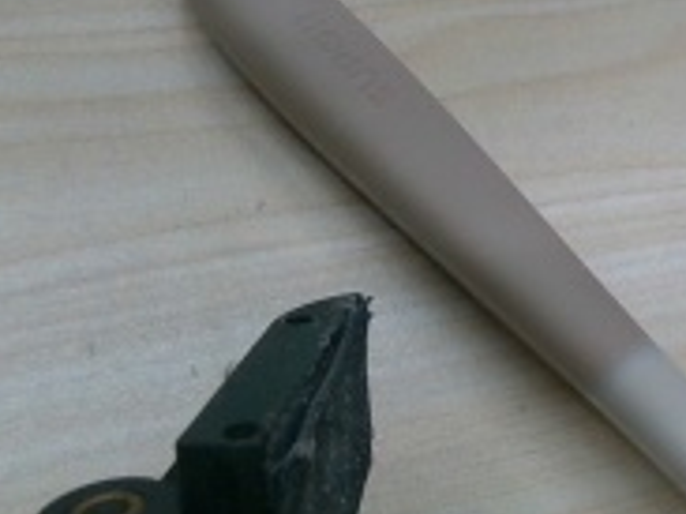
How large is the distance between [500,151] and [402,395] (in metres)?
0.059

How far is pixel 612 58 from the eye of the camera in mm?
190

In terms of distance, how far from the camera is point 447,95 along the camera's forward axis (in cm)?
18.1

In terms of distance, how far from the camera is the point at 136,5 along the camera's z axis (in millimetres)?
180

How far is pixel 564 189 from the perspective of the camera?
0.176 metres

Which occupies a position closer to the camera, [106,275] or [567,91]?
[106,275]

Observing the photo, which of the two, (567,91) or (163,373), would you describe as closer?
(163,373)

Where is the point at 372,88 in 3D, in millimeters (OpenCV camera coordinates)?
(7, -32, 160)

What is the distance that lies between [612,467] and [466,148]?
0.229 ft

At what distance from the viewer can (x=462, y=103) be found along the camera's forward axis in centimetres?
18.1

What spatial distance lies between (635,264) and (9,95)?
0.129 metres

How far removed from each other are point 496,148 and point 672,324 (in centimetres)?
5.5

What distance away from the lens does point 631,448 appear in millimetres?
156

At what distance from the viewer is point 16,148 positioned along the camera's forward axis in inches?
6.57

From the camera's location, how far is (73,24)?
0.177 metres

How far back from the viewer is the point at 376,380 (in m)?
0.157

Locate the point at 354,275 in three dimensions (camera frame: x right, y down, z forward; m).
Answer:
(0.003, 0.004, 0.164)

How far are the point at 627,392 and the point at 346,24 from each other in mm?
90

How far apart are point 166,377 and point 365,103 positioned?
6.2cm

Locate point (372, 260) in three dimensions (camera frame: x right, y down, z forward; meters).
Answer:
(0.007, 0.001, 0.166)
